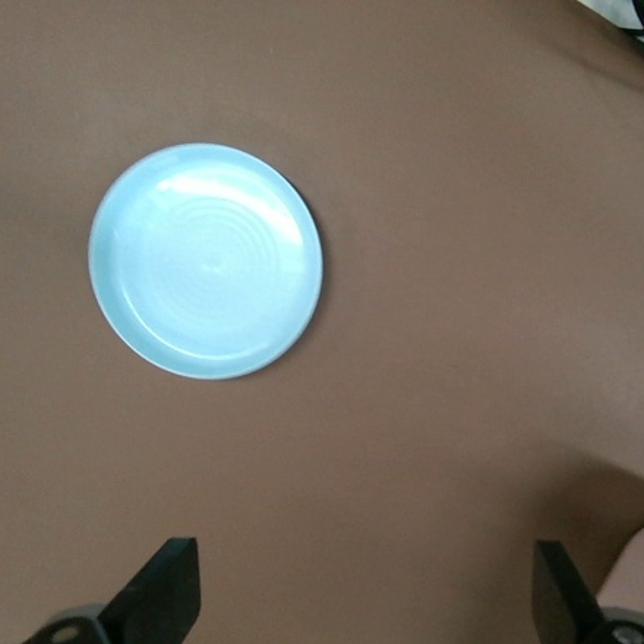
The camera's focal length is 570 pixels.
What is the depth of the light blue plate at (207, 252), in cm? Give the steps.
Actual span ≈ 18.7 cm
Edges: (205, 144), (205, 378)
Span in the image = 378 - 144 = 234 px
Depth = focal length × actual span / span in the image = 570 × 18.7 / 234 = 45.6 cm
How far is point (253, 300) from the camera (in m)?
0.47
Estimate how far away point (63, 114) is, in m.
0.45
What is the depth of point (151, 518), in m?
0.50
